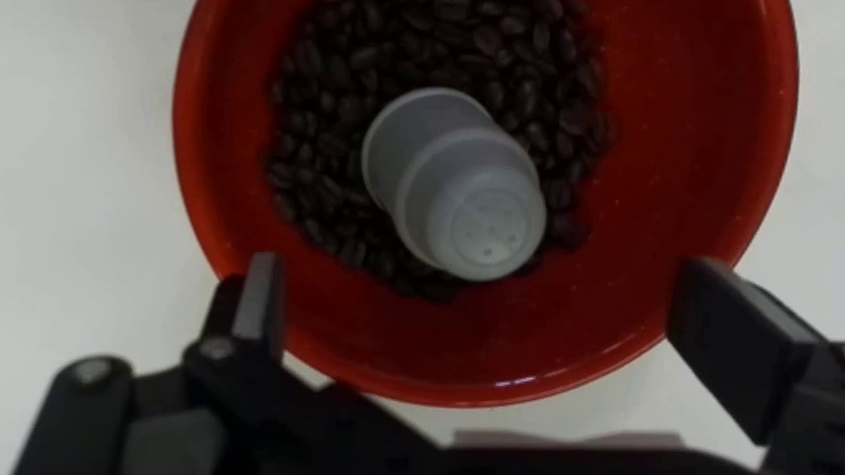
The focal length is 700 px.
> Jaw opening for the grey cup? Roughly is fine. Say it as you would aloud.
Thirty-nine millimetres
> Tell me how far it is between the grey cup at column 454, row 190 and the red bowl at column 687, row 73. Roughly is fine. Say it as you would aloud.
Ninety-four millimetres
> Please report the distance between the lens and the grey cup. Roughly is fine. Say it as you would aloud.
One hundred sixty-nine millimetres
